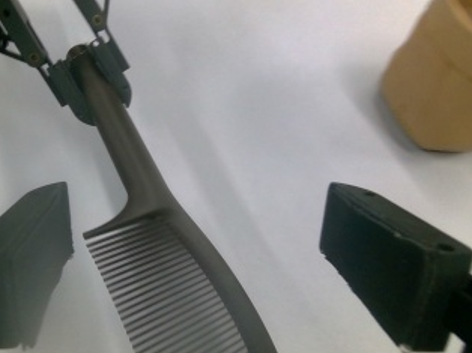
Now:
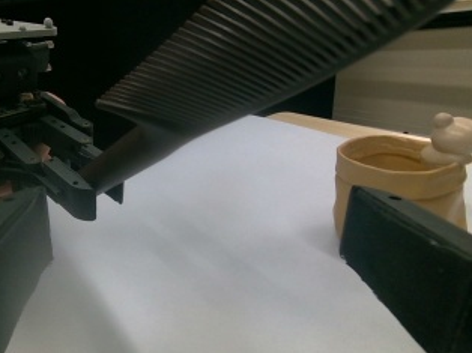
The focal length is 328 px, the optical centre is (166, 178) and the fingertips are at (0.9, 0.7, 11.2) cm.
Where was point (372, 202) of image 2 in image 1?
[346, 197]
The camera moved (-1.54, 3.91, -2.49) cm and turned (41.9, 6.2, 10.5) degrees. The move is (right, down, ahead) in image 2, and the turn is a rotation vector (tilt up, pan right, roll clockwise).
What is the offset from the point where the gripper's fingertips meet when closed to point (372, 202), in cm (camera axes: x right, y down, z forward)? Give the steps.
Same point in image 1: (346, 197)
Lens distortion: small
With the camera's turn undone = (346, 197) rotated by (-41.9, -6.2, -10.5) degrees = (379, 445)
Shift in y = 445 - 202 = 243 px
Pixels from centre = 445 - 178 = 267 px
Depth = (focal length * move down - pixels from centre * move ahead) / shift = (328 * 3.91 - 267 * (-2.49)) / 243 = (1282.48 - (-664.83)) / 243 = 1947.31 / 243 = 8.0 cm
Right of the camera = (x - centre x) * depth / focal length = (372 - 166) * 8.0 / 328 = 5.0 cm
Down from the camera = (y - centre y) * depth / focal length = (202 - 178) * 8.0 / 328 = 0.6 cm
From the fingertips = (right, down, depth) - fingertips = (5.0, 0.6, 8.0) - (0.9, 0.7, 11.2) = (4.1, -0.1, -3.2) cm
Would closing now pinch that exact spot? maybe
